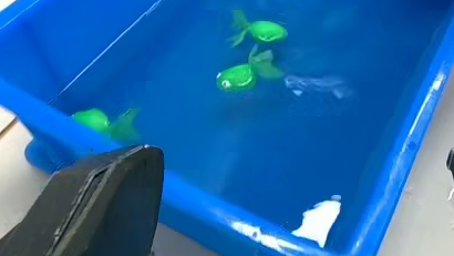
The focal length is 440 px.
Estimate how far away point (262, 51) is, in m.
0.261
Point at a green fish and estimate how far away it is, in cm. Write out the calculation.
Pixel: (267, 31)
Endpoints: (234, 28), (284, 28)
Size in pixels = 284 - 234 = 50 px
Actual size ≈ 3.1 cm
Distance from the camera = focal length * actual size / size in pixels = 440 * 3.1 / 50 = 27.3 cm
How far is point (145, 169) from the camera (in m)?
0.085
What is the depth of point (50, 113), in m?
0.162
